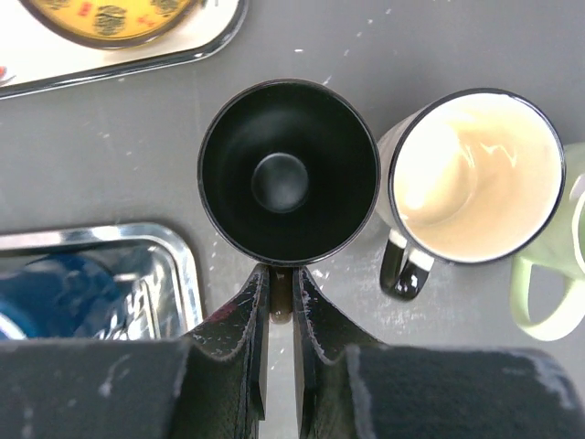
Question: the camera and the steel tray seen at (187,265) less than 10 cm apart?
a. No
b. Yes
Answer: a. No

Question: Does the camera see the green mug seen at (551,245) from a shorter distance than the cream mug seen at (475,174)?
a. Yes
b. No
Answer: a. Yes

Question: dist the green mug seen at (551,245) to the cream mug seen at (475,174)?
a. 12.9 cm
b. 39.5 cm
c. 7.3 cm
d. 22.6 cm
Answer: c. 7.3 cm

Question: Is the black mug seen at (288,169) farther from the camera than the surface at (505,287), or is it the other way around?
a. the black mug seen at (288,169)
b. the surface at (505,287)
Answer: b. the surface at (505,287)

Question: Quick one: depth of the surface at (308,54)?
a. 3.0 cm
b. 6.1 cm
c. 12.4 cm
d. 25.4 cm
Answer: d. 25.4 cm

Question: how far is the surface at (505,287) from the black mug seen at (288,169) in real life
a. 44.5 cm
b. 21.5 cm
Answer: b. 21.5 cm

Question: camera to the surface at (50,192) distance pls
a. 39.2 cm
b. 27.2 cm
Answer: b. 27.2 cm

